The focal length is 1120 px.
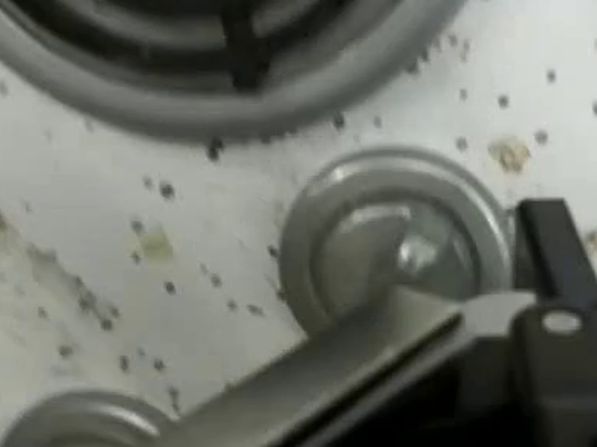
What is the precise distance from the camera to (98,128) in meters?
0.262

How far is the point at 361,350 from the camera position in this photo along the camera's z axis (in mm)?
121

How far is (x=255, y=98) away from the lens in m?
0.246

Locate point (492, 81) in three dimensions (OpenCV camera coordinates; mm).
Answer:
(43, -31, 241)

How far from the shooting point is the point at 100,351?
0.281 m

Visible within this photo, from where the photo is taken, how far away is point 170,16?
0.799ft

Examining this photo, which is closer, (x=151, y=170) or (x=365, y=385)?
(x=365, y=385)

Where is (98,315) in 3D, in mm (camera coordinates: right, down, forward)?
(-47, 22, 278)

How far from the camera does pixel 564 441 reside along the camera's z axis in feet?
0.322

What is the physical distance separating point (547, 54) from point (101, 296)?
0.121 metres

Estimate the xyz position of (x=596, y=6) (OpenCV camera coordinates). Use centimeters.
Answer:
(6.4, -4.6, 23.2)

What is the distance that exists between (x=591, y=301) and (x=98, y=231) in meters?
0.163

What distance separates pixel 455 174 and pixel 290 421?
14.5 cm

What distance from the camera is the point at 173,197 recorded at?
265mm

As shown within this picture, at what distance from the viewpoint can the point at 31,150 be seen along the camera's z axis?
0.877 ft

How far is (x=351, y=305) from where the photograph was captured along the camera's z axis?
25.6cm

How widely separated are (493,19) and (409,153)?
0.035m

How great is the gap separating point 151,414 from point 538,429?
7.49 inches

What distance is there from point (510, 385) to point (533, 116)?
128 mm
